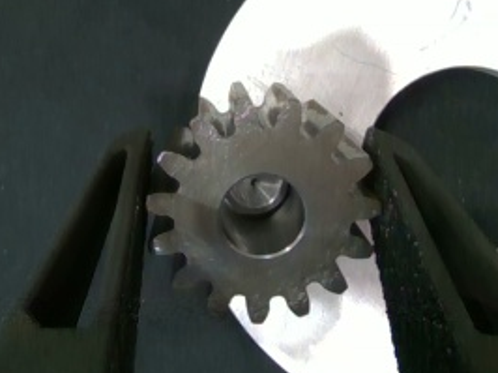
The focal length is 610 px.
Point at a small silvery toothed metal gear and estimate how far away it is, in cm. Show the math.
Position in the image: (289, 141)
Edge pixels: (208, 281), (330, 115)
Size in pixels = sqrt((330 - 208)^2 + (281 - 115)^2) = 206 px
True size ≈ 3.8 cm
Depth = focal length * true size / size in pixels = 610 * 3.8 / 206 = 11.3 cm
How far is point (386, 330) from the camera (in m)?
0.16
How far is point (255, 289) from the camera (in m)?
0.11
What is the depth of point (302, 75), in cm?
14.9
